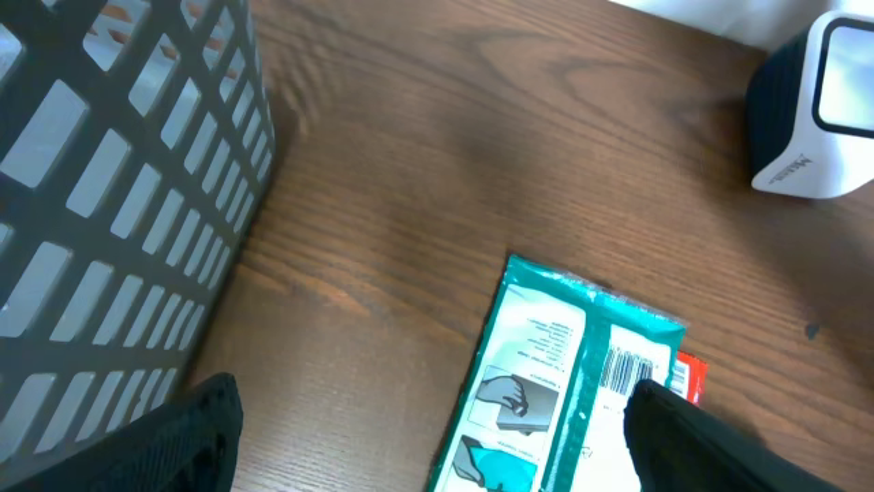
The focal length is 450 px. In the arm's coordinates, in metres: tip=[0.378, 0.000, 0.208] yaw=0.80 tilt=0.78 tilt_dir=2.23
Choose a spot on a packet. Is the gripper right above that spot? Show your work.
Packet: pixel (575, 342)
Where the gripper would land: (392, 395)
Gap right in the image ≈ 0.125 m
Gap up in the image ≈ 0.036 m
Image right, in the arm's axes = (cos(yaw), sin(yaw)) = (cos(0.80), sin(0.80)) = (0.697, 0.717)
Image up, in the arm's axes = (-sin(yaw), cos(yaw)) = (-0.717, 0.697)
Move = gap right × image right + gap up × image up = 0.125 × (0.697, 0.717) + 0.036 × (-0.717, 0.697) = (0.061, 0.115) m
Target = tip + move = (0.378, 0.000) + (0.061, 0.115) = (0.439, 0.115) m
Length of the move = √(0.061² + 0.115²) = 0.130 m
Lined up (within 0.02 m)? 0.130 ≥ 0.02, so no
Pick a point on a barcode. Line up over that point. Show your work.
Barcode: pixel (626, 366)
Where the gripper would land: (392, 395)
Gap right in the image ≈ 0.160 m
Gap up in the image ≈ 0.020 m
Image right, in the arm's axes = (cos(yaw), sin(yaw)) = (cos(0.80), sin(0.80)) = (0.697, 0.717)
Image up, in the arm's axes = (-sin(yaw), cos(yaw)) = (-0.717, 0.697)
Move = gap right × image right + gap up × image up = 0.160 × (0.697, 0.717) + 0.020 × (-0.717, 0.697) = (0.097, 0.129) m
Target = tip + move = (0.378, 0.000) + (0.097, 0.129) = (0.475, 0.129) m
Length of the move = √(0.097² + 0.129²) = 0.161 m
Already lined up (within 0.02 m)? 0.161 ≥ 0.02, so no
